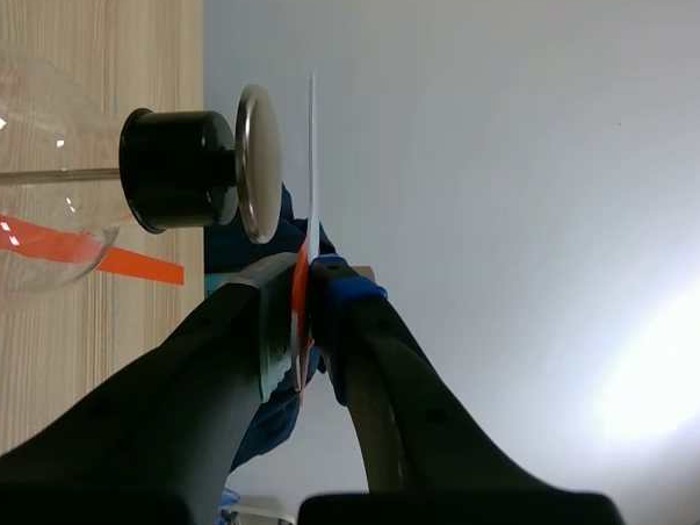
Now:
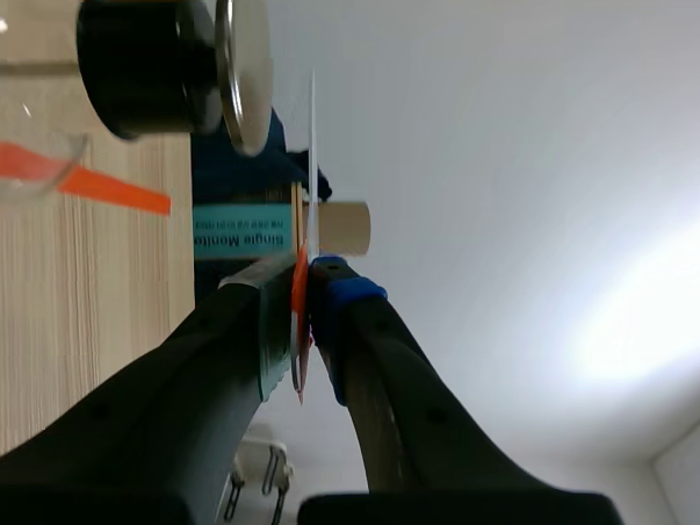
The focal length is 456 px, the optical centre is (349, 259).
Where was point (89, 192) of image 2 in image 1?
[110, 266]
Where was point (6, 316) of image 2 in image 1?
[29, 386]
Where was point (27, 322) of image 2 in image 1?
[47, 392]
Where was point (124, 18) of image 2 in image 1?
[159, 134]
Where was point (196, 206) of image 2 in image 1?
[208, 274]
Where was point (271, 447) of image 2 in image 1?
[279, 521]
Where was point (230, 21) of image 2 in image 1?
[247, 134]
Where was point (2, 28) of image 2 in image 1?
[60, 145]
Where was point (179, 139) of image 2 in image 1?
hidden
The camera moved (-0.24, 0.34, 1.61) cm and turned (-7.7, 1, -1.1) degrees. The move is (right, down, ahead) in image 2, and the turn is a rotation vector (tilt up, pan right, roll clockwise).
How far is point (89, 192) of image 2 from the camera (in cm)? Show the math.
In image 1: (110, 266)
Lens distortion: small
Without the rotation = (110, 266) rotated by (7.7, -1, 1.1) degrees = (98, 199)
Disparity in x = 98 − 89 = 9 px, too small to triangulate
Depth ≈ 30.9 cm
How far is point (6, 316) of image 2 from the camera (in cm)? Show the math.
In image 1: (29, 386)
Lens distortion: small
Without the rotation = (29, 386) rotated by (7.7, -1, 1.1) degrees = (24, 317)
Disparity in x = 24 − 6 = 18 px
Pixels from centre = 24 − 349 = -325 px
Depth = (focal length × move right − pixels from centre × move ahead) ÷ disparity = (456 × (-0.24) − (-325) × 1.61) ÷ 18 = (-109.44 − (-523.25)) ÷ 18 = 413.81 ÷ 18 = 23.0 cm
